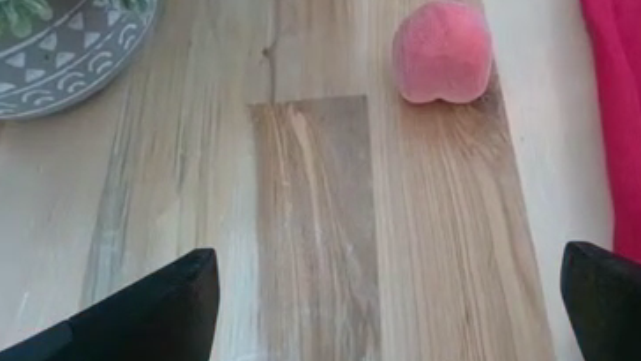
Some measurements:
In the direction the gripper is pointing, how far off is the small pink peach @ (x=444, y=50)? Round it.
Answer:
8cm
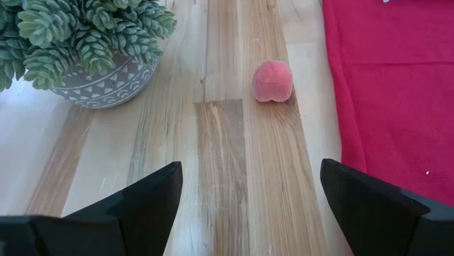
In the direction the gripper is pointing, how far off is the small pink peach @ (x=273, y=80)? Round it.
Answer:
8cm
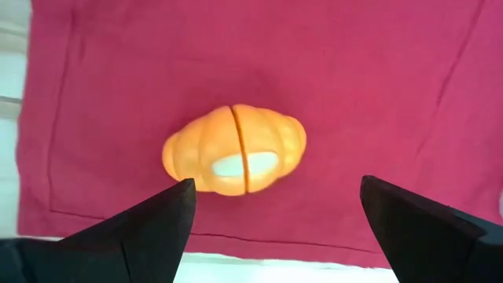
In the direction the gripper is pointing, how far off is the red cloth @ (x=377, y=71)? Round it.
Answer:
6cm
